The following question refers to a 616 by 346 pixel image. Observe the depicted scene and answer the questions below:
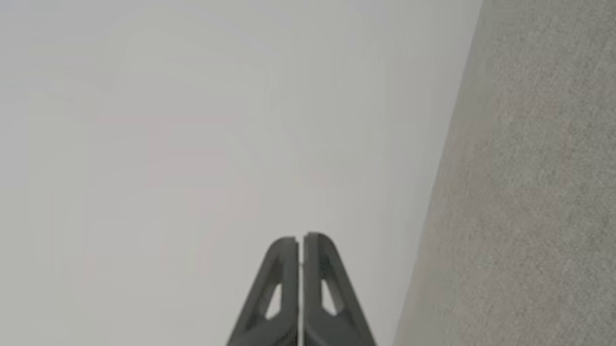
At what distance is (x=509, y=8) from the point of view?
1.023ft

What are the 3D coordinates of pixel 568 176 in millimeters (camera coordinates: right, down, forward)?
(120, 2, 236)

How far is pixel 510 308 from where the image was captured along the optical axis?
0.915 feet

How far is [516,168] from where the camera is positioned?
0.285 metres

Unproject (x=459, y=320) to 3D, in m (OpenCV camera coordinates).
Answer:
(0.103, 0.101, 0.348)

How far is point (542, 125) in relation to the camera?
0.260 m

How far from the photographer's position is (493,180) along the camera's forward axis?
1.020 feet

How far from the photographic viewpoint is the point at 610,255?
0.672ft

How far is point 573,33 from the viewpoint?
24.1cm

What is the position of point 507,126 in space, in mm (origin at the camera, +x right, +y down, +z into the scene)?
(118, -28, 300)

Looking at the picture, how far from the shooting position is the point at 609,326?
0.203 meters

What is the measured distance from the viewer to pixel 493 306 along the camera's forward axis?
0.979 ft
